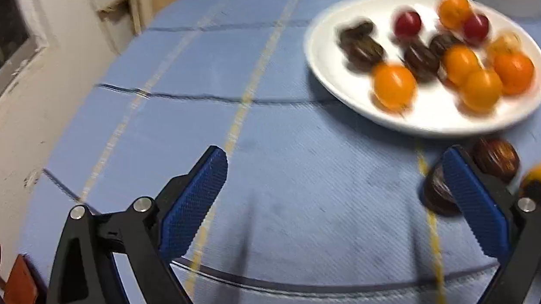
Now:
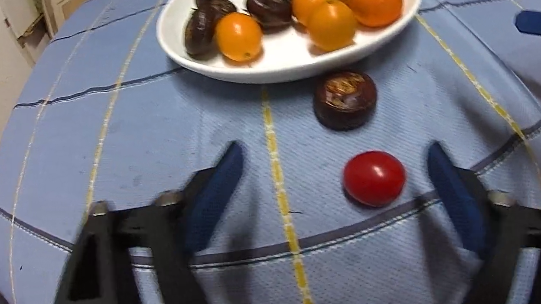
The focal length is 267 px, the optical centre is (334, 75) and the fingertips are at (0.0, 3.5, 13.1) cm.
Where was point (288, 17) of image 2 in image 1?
[435, 70]
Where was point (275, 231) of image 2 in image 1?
[427, 269]
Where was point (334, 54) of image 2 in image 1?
[488, 121]
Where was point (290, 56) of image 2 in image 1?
[445, 114]
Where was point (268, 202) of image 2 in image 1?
[424, 244]
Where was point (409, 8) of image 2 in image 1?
out of view
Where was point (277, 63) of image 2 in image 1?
[433, 119]
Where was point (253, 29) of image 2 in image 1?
[410, 81]
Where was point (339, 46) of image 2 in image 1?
[488, 111]
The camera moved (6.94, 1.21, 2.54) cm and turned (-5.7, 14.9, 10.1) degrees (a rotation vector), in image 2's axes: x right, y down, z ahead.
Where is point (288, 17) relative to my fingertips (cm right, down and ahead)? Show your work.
Same point in image 1: (435, 70)
Lens distortion: too large to triangulate
Depth by eye: about 22.4 cm
Right of the camera: about -4.0 cm
Down from the camera: about -5.0 cm
From the fingertips = (right, down, depth) - fingertips = (-4.0, -5.0, 22.4) - (0.0, 3.5, 13.1) = (-4.0, -8.5, 9.3) cm
Would closing now pinch that exact spot? no
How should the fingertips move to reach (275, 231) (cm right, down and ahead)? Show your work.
Same point in image 1: (427, 269)
Lens distortion: too large to triangulate
Depth by eye: about 12.0 cm
Right of the camera: about -3.1 cm
Down from the camera: about 8.2 cm
From the fingertips = (right, down, depth) - fingertips = (-3.1, 8.2, 12.0) - (0.0, 3.5, 13.1) = (-3.1, 4.7, -1.1) cm
Would closing now pinch that exact spot? no
